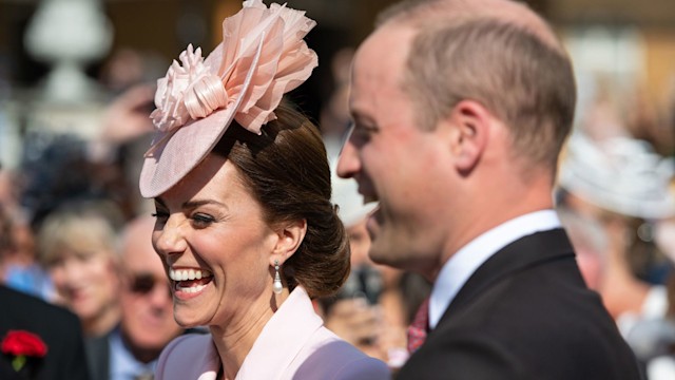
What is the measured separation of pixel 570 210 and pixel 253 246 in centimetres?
786

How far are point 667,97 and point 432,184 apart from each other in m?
35.5

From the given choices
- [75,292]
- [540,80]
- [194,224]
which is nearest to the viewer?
[540,80]

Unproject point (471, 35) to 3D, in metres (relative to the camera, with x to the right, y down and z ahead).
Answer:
(0.23, -0.27, 4.37)

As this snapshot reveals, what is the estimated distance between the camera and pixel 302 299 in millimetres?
6266

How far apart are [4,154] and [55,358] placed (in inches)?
666

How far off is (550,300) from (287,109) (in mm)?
2038

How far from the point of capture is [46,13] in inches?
1414

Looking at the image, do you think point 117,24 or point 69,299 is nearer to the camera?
point 69,299

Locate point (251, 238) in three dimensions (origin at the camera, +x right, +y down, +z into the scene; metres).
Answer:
(-0.21, 0.12, 6.08)

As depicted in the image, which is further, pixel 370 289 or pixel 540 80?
pixel 370 289

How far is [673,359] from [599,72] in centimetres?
3232

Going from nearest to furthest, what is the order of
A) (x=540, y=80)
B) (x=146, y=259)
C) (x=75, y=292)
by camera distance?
(x=540, y=80), (x=146, y=259), (x=75, y=292)

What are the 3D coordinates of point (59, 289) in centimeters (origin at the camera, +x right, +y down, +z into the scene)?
(-139, 50, 1270)

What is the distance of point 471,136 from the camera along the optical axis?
4273mm

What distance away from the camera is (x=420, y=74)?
437cm

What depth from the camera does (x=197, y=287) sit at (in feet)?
19.9

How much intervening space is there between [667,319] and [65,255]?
124 inches

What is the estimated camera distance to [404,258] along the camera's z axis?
443 centimetres

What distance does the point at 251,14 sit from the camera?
583cm

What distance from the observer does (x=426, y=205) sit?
4.34m

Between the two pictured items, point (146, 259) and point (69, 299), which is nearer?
point (146, 259)

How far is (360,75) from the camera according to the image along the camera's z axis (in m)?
4.57
